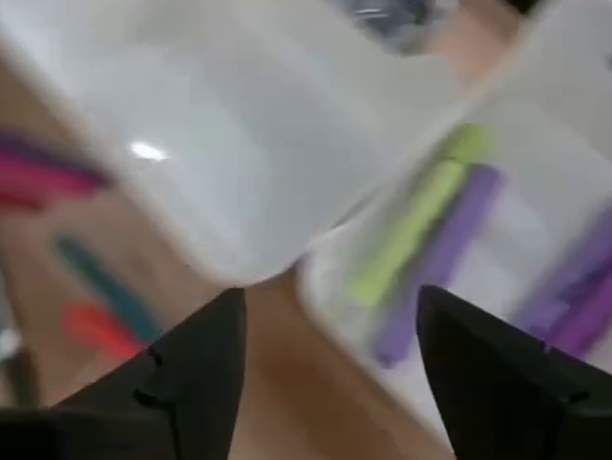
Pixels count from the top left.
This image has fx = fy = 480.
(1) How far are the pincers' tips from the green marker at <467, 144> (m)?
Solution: 0.186 m.
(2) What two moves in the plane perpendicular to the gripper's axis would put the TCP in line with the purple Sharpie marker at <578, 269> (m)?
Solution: 0.138 m to the right, 0.052 m down.
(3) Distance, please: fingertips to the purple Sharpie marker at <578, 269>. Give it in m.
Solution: 0.193 m.
